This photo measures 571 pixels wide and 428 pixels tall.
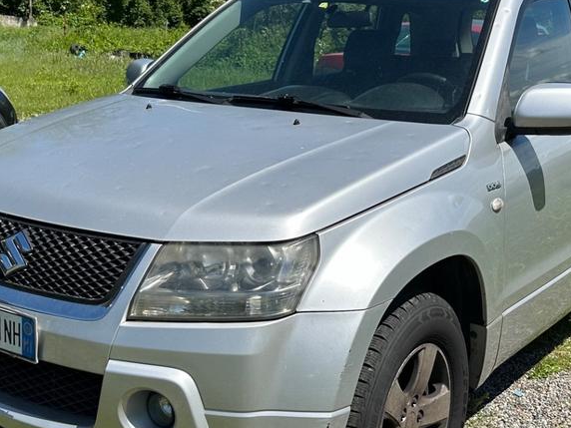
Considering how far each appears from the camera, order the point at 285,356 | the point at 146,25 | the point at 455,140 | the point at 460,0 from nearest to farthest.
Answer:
the point at 285,356 → the point at 455,140 → the point at 460,0 → the point at 146,25

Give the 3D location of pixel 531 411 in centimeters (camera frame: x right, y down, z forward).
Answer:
(108, 87, 409)

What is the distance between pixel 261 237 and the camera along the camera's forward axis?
8.13 feet

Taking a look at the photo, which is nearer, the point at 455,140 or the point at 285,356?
the point at 285,356

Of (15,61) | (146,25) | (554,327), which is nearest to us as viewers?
(554,327)

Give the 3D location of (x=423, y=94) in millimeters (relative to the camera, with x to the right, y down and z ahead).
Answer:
(523, -455, 3442)

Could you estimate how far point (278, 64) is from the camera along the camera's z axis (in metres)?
4.04

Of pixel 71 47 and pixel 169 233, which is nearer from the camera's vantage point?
pixel 169 233

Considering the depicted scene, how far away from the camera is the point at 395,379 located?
110 inches

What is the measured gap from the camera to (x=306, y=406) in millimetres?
2510

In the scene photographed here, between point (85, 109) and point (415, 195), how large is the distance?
1.58m

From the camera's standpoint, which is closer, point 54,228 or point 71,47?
point 54,228

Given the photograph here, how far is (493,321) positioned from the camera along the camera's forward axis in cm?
333

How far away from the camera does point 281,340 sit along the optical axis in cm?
246

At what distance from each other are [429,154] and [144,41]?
22.9 metres

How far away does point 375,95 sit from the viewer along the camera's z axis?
3525mm

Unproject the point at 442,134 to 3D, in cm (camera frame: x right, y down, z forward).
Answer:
(54, -28, 314)

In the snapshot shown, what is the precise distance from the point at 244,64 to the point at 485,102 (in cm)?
119

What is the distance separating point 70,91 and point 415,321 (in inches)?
453

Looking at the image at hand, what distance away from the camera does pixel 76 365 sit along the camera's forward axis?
2.55m

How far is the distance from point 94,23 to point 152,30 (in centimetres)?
377

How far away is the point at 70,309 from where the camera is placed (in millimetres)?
2566

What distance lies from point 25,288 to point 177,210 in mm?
528
